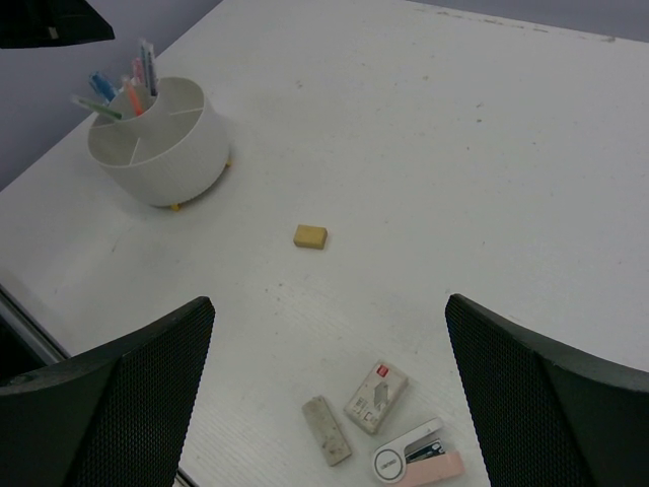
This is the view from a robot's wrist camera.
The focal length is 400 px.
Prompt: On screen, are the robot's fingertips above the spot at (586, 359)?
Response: yes

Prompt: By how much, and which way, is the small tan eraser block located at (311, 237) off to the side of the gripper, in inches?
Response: 0.8 in left

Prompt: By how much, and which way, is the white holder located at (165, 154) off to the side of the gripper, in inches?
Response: 6.9 in left

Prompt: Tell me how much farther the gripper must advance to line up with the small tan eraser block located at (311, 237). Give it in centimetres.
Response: approximately 20.4 cm

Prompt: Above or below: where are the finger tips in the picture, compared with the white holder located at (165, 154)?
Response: below

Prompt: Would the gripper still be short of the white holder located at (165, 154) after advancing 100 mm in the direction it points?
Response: yes

